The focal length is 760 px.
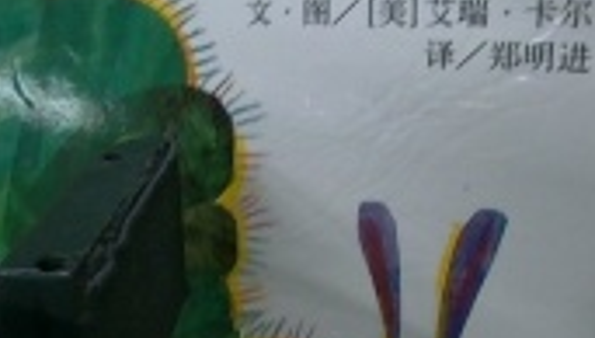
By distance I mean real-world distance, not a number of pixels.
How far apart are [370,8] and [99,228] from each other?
4.0cm

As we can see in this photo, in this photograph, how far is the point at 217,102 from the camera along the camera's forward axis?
9.5cm

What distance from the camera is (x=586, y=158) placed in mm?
83

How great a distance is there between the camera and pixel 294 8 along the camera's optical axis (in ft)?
0.298

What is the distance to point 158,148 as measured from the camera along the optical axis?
8.9 centimetres

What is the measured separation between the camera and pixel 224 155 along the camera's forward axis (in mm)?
96

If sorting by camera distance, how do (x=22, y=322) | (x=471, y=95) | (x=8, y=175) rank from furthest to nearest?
(x=8, y=175) → (x=471, y=95) → (x=22, y=322)

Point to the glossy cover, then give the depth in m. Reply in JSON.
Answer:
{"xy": [294, 203], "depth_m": 0.094}

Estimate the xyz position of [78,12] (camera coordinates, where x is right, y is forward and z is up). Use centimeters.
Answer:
(-2.9, 10.0, 2.1)

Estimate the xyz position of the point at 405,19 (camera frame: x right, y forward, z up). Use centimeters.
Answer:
(1.3, 8.7, 1.7)

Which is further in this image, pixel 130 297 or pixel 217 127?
pixel 217 127

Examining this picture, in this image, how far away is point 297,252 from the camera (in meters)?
0.094

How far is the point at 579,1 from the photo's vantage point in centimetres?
8.1

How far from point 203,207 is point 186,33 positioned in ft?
0.073

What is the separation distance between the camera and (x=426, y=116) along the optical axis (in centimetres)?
8.7

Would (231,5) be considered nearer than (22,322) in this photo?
No

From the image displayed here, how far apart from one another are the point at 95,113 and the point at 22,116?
14mm
